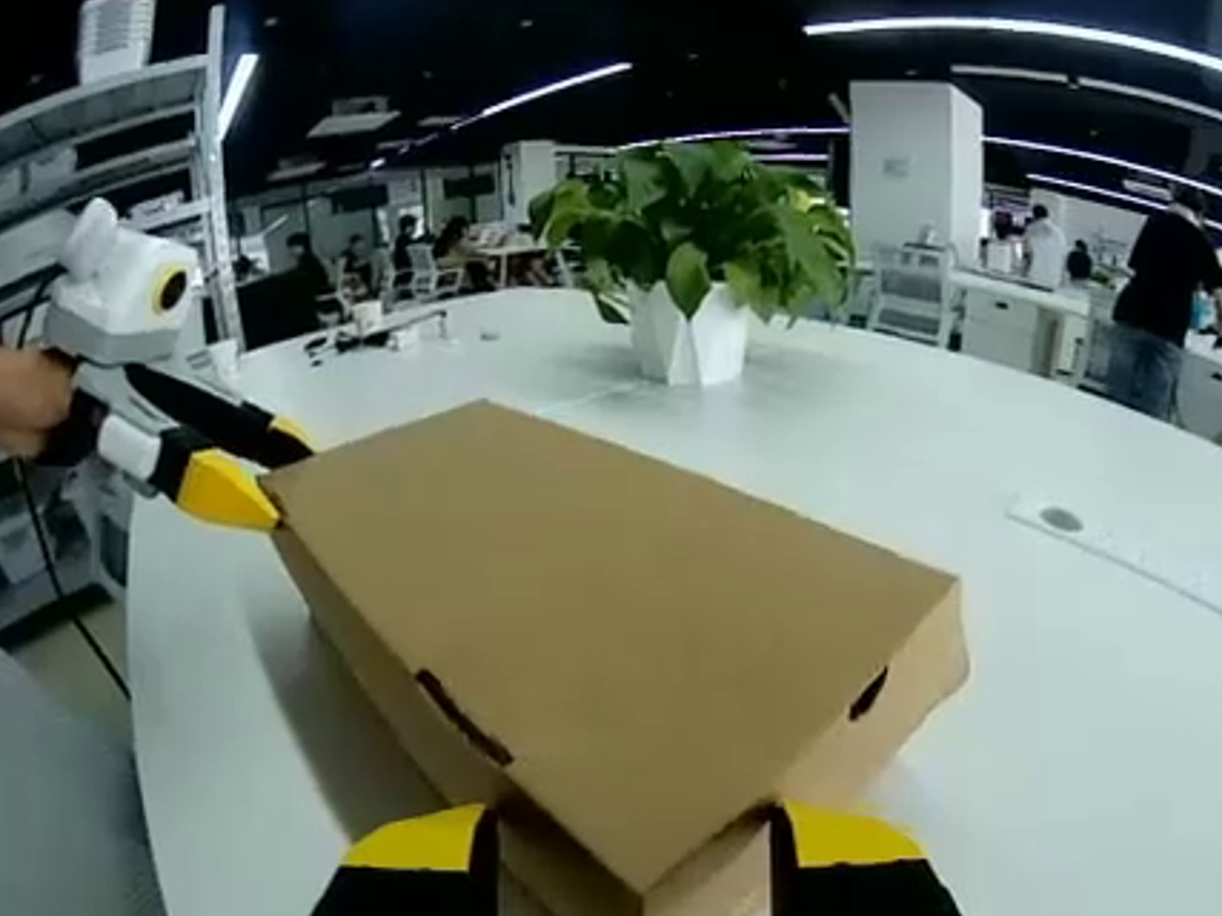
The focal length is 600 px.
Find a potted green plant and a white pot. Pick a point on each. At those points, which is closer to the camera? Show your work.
Potted green plant: at (696, 241), depth ≈ 57.8 cm
White pot: at (685, 350), depth ≈ 67.6 cm
Compare the depths: 57.8 < 67.6
Closer to the camera: potted green plant
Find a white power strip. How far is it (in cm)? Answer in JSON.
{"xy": [1045, 516], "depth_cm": 40.7}
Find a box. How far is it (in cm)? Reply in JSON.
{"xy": [613, 645], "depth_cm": 14.7}
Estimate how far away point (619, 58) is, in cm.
395.2
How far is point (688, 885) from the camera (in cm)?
9.9
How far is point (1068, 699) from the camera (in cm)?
24.2
